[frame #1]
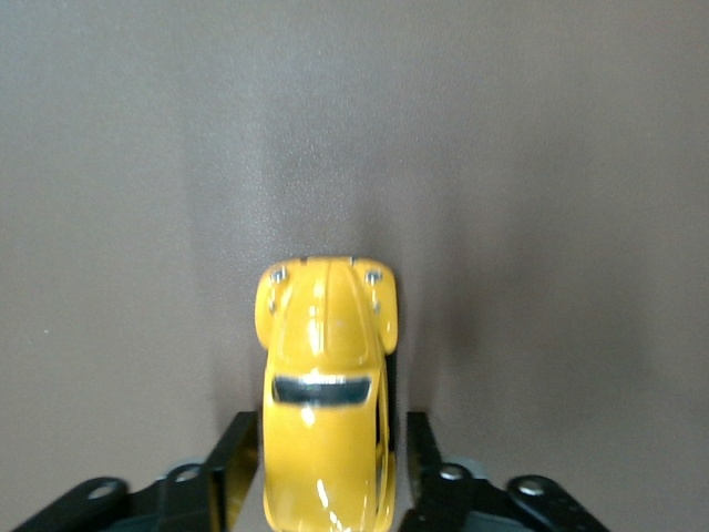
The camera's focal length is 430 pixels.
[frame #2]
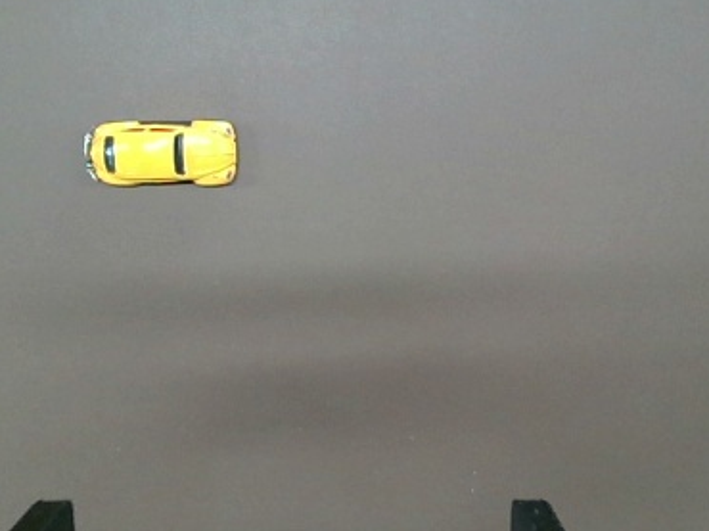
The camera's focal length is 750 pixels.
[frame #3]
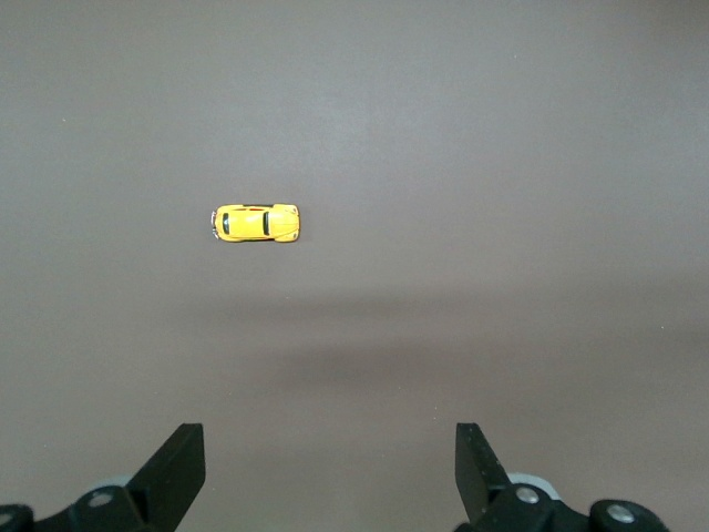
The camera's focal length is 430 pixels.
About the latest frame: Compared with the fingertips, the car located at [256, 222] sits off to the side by 0.12m to the left.
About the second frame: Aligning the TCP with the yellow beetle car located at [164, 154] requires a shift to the left.
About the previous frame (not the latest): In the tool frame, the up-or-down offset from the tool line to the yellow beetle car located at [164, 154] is 0.09m up.
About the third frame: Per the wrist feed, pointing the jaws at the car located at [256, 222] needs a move up.
